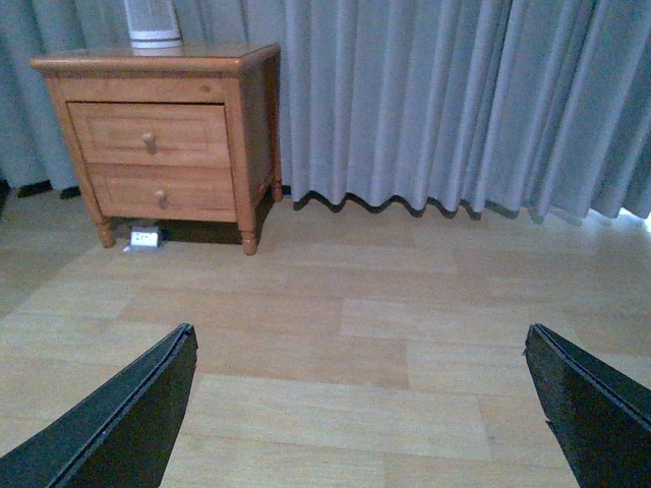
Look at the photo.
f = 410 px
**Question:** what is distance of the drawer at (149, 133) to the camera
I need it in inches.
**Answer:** 36.5 inches

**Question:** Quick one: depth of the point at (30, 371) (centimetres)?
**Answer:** 77.3 centimetres

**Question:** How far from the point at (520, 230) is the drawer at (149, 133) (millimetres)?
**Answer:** 1068 millimetres

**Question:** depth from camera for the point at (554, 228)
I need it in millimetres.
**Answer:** 1240 millimetres

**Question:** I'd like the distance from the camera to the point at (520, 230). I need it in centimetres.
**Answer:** 123.3 centimetres

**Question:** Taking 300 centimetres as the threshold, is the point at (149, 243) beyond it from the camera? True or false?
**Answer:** false

